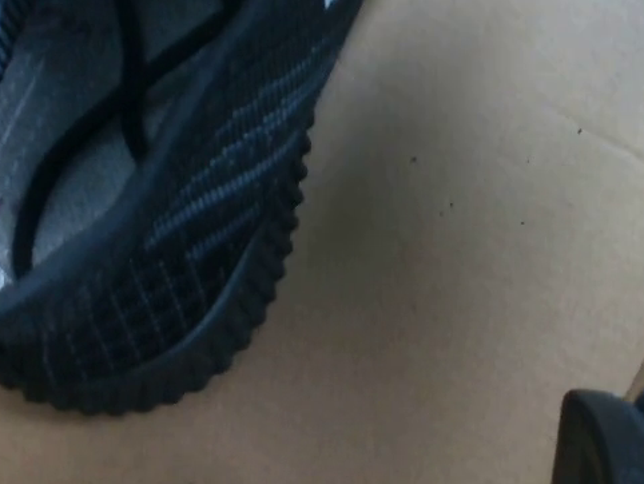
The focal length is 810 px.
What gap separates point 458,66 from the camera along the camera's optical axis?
214 mm

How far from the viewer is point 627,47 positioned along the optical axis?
216 millimetres

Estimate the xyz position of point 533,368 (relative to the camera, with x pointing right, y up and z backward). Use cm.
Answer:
(5.4, -3.2, -20.5)

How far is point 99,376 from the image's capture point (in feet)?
0.655

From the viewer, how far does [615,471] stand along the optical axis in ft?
0.283

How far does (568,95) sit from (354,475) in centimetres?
11.2

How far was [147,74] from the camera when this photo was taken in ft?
0.700

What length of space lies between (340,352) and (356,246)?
0.027 metres

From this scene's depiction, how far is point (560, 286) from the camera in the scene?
0.681 ft

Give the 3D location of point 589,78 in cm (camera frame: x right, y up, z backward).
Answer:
(6.9, 4.2, -21.5)

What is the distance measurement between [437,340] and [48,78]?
120 millimetres

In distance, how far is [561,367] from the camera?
0.205 metres

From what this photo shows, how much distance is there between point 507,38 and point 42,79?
12.0 centimetres

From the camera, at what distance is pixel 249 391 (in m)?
0.202

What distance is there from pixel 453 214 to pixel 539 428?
0.191 feet

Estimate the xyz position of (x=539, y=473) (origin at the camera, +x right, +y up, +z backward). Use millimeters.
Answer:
(54, -58, -201)

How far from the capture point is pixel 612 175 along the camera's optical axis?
21.2 cm

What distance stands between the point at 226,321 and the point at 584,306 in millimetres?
91
